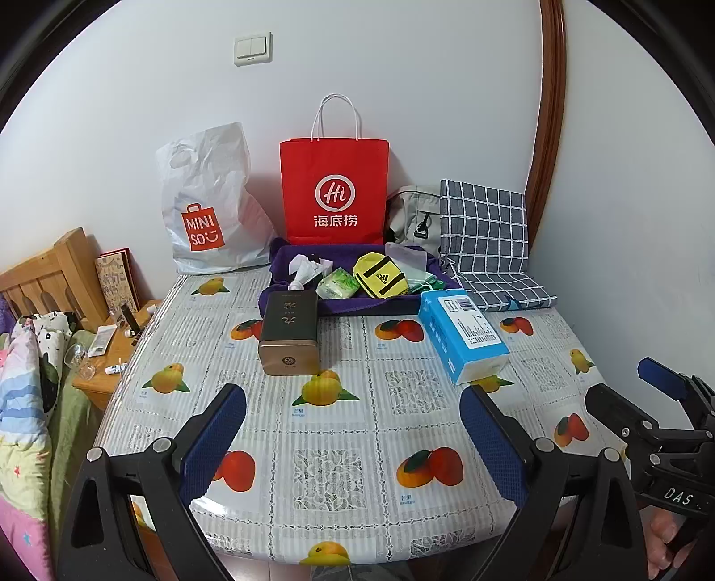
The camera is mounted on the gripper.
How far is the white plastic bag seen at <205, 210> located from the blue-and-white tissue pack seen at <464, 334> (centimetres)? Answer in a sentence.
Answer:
The distance of the white plastic bag seen at <205, 210> from the blue-and-white tissue pack seen at <464, 334> is about 50 cm.
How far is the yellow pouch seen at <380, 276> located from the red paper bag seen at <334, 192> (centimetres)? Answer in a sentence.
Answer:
The distance of the yellow pouch seen at <380, 276> from the red paper bag seen at <334, 192> is about 21 cm.
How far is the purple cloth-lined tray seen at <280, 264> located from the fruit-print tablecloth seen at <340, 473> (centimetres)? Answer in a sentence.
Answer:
The distance of the purple cloth-lined tray seen at <280, 264> from the fruit-print tablecloth seen at <340, 473> is about 42 cm.
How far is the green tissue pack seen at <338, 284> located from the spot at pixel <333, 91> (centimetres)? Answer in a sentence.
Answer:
The distance of the green tissue pack seen at <338, 284> from the spot at pixel <333, 91> is about 46 cm.
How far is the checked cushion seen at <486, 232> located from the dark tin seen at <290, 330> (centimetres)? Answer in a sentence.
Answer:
The distance of the checked cushion seen at <486, 232> from the dark tin seen at <290, 330> is about 50 cm.
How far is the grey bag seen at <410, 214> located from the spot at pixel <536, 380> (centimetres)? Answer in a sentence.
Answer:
The distance of the grey bag seen at <410, 214> from the spot at pixel <536, 380> is about 45 cm.
